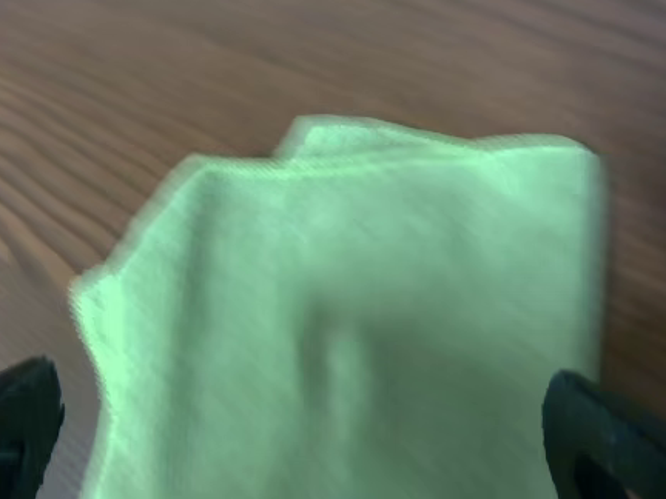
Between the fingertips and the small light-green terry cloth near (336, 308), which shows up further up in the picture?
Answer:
the small light-green terry cloth near (336, 308)
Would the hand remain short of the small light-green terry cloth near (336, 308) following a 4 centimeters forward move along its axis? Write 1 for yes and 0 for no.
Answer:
1
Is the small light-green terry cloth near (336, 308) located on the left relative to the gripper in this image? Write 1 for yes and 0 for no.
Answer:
0
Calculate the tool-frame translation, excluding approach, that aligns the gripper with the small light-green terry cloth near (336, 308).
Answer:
1.3 centimeters to the right and 3.4 centimeters down
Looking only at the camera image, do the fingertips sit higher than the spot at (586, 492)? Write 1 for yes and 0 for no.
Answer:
1
